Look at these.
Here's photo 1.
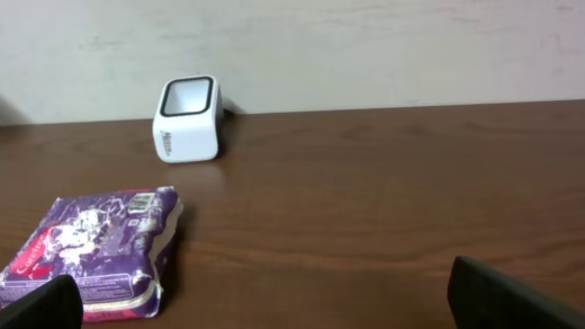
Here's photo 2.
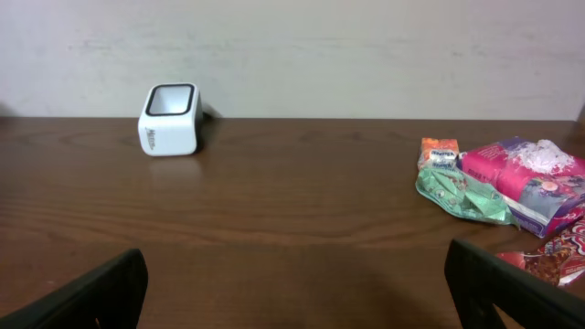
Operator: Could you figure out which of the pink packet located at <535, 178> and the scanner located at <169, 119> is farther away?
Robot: Of the pink packet located at <535, 178> and the scanner located at <169, 119>, the more distant from the viewpoint is the scanner.
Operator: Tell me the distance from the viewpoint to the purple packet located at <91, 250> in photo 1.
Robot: The distance between the lens and the purple packet located at <91, 250> in photo 1 is 11.3 inches.
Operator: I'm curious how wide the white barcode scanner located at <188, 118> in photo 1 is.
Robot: A grasp on the white barcode scanner located at <188, 118> in photo 1 requires a jaw opening of about 3.6 inches.
